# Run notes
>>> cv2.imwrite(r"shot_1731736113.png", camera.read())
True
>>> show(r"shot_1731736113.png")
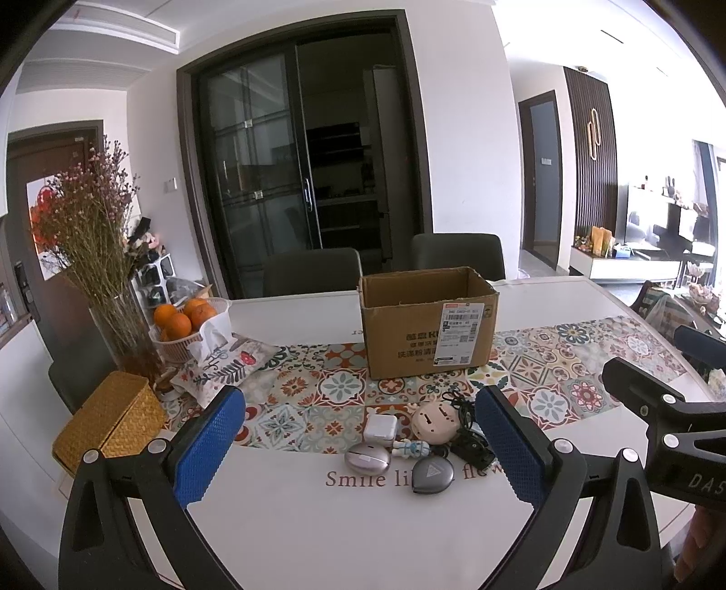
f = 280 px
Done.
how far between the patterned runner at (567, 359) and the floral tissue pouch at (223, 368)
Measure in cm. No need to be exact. approx. 71 centimeters
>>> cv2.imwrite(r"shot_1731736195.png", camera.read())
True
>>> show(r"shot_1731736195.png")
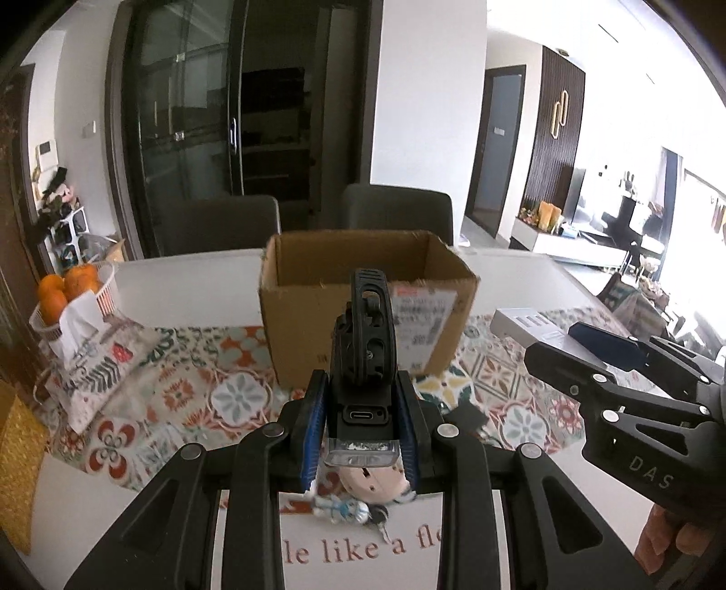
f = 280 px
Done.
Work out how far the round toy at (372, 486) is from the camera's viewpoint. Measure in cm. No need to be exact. approx. 22 centimeters
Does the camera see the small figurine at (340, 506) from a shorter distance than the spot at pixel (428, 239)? yep
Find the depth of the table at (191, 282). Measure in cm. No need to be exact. approx. 53 centimeters
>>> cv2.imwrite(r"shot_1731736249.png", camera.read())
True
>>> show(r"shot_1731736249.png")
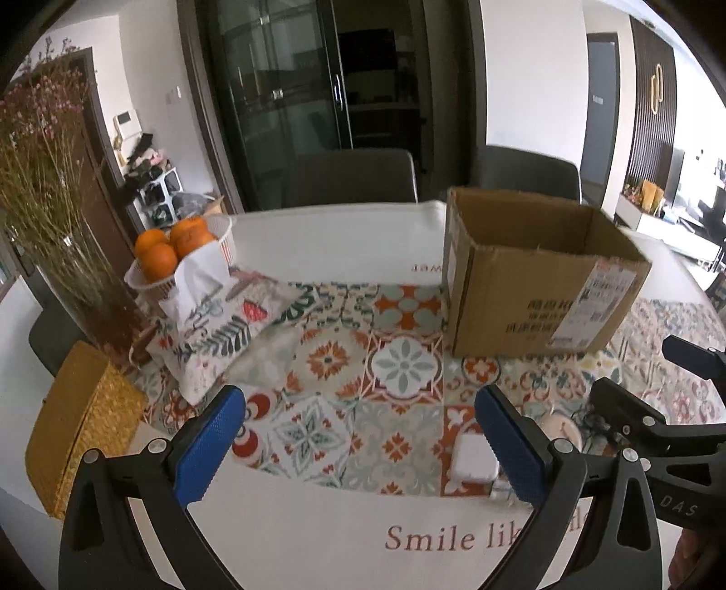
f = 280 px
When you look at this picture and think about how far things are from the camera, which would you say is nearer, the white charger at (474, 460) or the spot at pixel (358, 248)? the white charger at (474, 460)
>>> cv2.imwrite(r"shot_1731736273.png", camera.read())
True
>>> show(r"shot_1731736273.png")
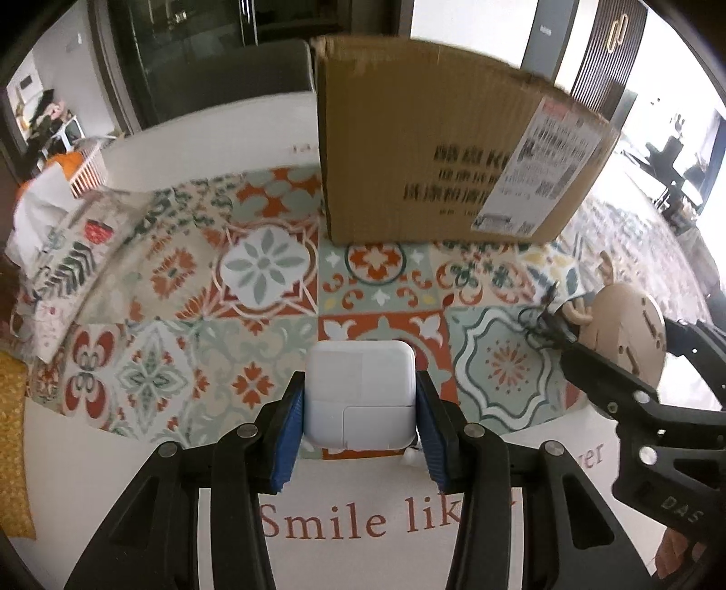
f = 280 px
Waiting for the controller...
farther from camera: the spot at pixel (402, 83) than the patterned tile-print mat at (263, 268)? nope
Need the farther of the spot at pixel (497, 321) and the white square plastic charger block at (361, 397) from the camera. the spot at pixel (497, 321)
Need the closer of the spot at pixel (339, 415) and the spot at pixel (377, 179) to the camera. the spot at pixel (339, 415)
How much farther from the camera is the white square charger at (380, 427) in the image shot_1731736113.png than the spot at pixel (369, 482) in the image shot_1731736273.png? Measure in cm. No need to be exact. 23 centimeters
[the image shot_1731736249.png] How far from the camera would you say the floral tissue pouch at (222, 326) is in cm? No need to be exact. approx. 32 centimeters
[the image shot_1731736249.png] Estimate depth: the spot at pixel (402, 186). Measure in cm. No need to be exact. approx. 64 centimeters
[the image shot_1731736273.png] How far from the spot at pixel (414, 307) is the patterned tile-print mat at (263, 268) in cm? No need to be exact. approx. 12 centimeters
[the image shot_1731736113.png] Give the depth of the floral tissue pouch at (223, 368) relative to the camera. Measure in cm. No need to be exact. approx. 50 centimeters
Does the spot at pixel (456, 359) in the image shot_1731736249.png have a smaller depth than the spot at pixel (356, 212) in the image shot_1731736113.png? yep
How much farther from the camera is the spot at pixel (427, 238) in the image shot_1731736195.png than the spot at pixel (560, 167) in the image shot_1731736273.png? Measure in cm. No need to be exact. 25 centimeters
